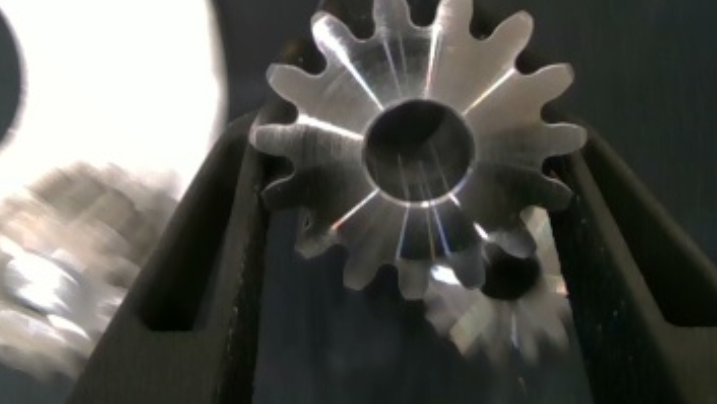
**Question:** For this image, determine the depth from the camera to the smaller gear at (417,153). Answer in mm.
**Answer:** around 104 millimetres

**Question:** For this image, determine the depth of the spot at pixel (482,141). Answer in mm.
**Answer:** around 97 millimetres

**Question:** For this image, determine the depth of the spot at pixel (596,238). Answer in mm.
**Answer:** around 91 millimetres

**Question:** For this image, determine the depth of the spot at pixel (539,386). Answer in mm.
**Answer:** around 190 millimetres

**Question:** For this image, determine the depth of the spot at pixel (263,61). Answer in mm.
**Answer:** around 159 millimetres

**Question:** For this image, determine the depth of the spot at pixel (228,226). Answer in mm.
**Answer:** around 91 millimetres

